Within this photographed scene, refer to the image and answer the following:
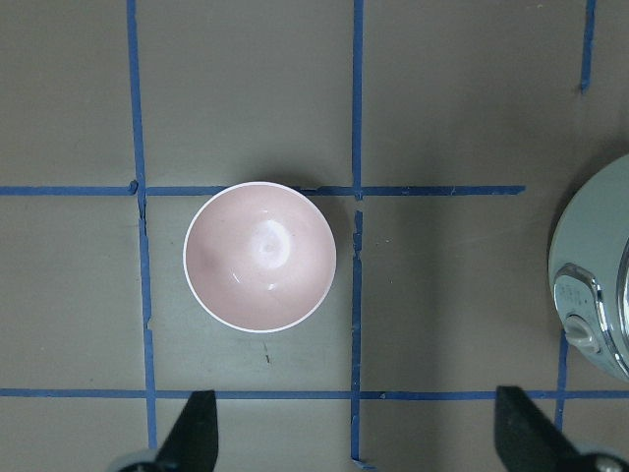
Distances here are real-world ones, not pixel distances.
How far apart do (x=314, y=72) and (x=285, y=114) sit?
0.178 feet

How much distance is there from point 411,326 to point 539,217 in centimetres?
18.6

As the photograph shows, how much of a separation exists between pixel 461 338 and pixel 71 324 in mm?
448

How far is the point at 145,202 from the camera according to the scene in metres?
0.506

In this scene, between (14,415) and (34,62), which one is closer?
(34,62)

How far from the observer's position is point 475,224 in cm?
50.5

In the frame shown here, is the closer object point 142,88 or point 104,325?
point 142,88

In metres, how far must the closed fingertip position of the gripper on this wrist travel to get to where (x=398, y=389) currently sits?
0.397

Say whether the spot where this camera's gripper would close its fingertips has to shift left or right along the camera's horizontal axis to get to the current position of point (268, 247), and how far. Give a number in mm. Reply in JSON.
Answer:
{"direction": "left", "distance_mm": 66}

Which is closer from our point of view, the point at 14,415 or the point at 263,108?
the point at 263,108

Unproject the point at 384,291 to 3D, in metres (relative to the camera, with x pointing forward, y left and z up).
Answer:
(0.516, -0.077, -0.061)

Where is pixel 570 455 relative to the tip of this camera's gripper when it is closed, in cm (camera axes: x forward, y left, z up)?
(-5.0, -4.9, 0.5)

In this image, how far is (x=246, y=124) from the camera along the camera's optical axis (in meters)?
0.494

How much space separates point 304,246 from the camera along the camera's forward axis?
19.36 inches

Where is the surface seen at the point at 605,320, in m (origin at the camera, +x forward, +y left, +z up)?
(0.391, -0.249, -0.071)

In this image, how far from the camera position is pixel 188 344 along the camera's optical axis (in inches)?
20.72

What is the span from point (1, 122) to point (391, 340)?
0.495 meters

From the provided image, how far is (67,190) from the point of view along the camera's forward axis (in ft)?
1.655

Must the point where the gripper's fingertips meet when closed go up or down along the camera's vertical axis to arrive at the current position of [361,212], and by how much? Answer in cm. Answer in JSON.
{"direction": "up", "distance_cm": 8.5}

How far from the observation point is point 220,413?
1.758 ft

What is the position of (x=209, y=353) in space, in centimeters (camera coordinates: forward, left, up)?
(52.7, 12.4, -13.4)

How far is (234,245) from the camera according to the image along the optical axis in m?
0.501

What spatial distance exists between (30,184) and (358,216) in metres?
0.364

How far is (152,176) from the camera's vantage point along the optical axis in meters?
0.502

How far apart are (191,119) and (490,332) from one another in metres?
0.411
